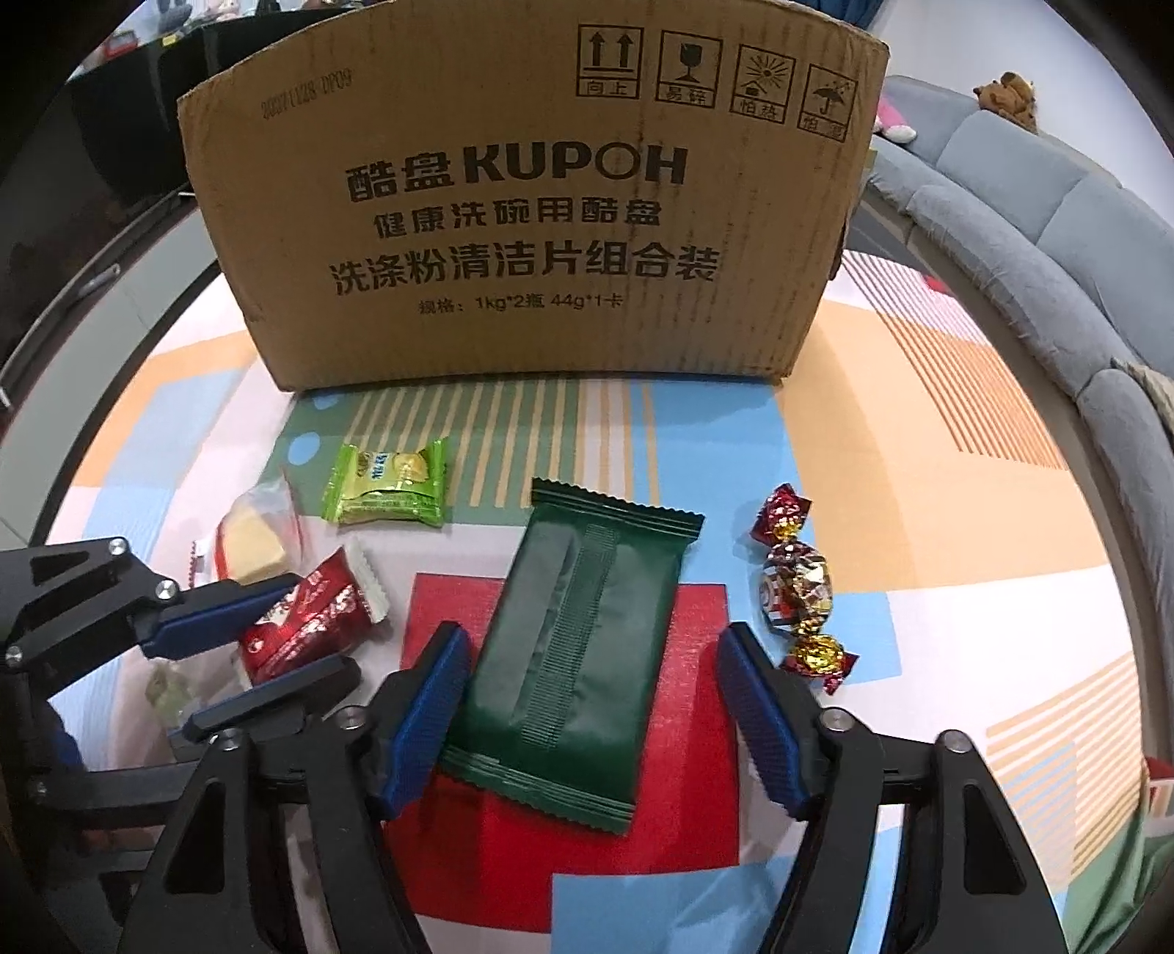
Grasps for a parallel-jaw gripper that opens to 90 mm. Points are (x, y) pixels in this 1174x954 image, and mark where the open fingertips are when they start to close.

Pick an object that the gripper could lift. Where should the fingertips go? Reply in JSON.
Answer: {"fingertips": [[474, 593], [693, 674]]}

